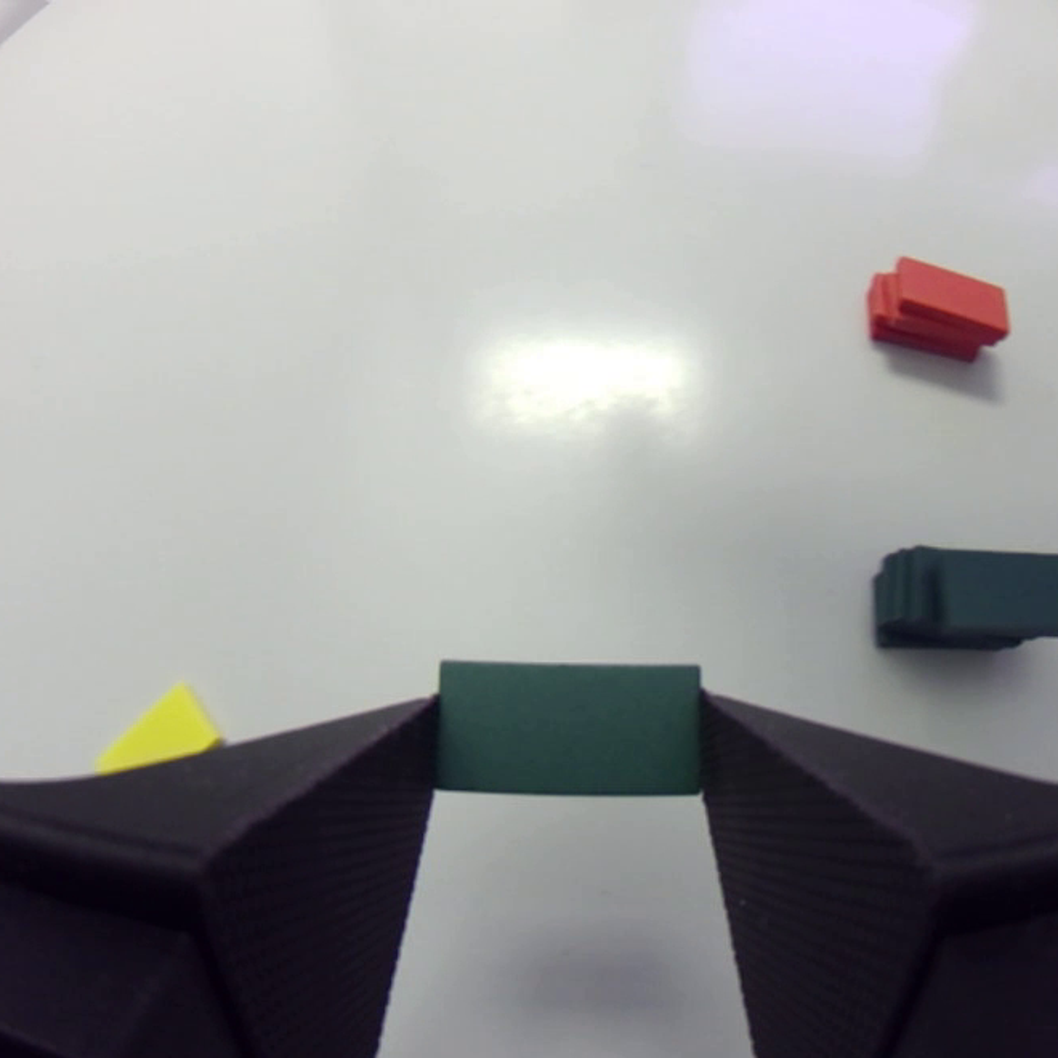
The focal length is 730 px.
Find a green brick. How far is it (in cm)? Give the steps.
Location: (569, 730)
Endpoints: (567, 796), (570, 665)
Apparent size = sqrt((570 - 567)^2 + (796 - 665)^2) = 131 px
Physical size: about 2.8 cm
Depth = focal length * physical size / apparent size = 730 * 2.8 / 131 = 15.6 cm
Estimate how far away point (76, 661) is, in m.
0.196
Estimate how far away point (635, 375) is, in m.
0.228
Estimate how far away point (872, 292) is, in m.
0.231
